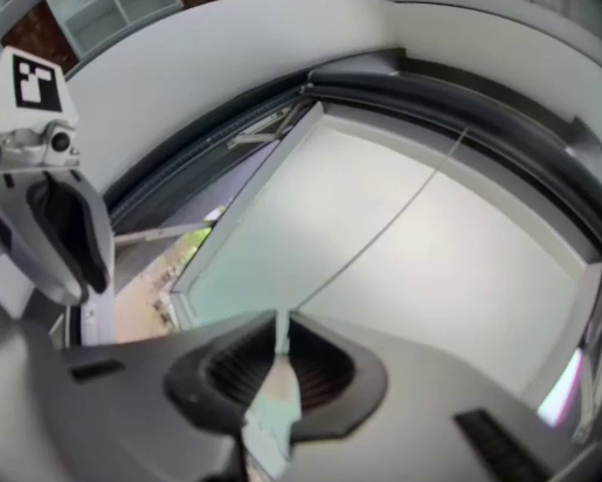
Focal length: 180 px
**Let me know the depth of the spot at pixel 338,191.**
39 centimetres

**The spot at pixel 218,165 vs the spot at pixel 375,272: is the first one nearer the camera? Return a boolean.**
false

**How far into the scene is the spot at pixel 358,71, counting from the camera?**
31 centimetres

**Who's closer to the camera, the spot at pixel 151,142 or the spot at pixel 271,187?**
the spot at pixel 151,142

**The spot at pixel 130,207 is how far from the camera?**
27 centimetres

**Could you work out the distance between the spot at pixel 375,272 and the spot at pixel 130,207?**
52 centimetres

